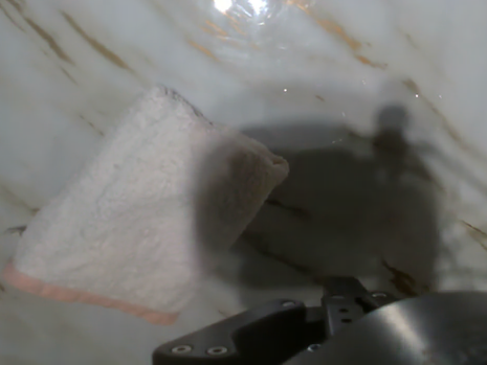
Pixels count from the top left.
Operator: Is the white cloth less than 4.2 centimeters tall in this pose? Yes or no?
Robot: no
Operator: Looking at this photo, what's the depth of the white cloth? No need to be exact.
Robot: 35 centimeters
